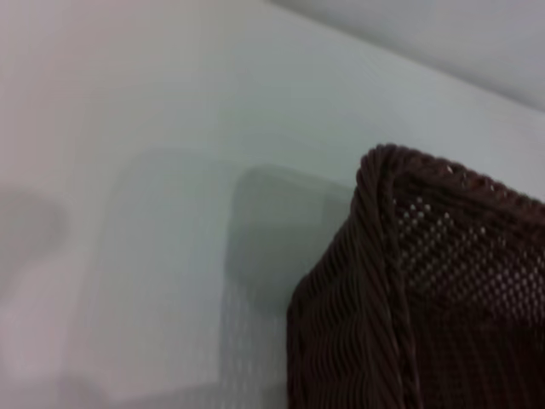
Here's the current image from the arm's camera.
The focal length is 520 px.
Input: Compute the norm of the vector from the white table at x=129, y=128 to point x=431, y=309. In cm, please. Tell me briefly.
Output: approx 22.3 centimetres
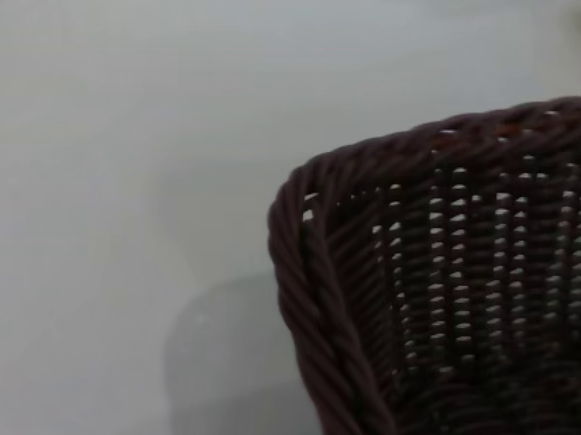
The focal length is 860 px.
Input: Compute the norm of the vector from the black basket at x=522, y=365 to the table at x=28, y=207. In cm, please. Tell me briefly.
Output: approx 22.3 centimetres
